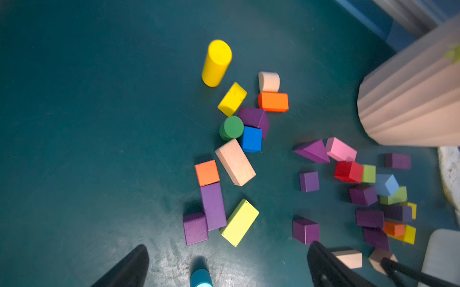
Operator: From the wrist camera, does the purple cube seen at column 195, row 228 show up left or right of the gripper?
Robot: left
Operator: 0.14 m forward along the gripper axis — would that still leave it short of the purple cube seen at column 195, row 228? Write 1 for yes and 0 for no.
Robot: 0
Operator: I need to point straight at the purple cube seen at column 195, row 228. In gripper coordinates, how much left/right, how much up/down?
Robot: left: 0.040 m / down: 0.084 m
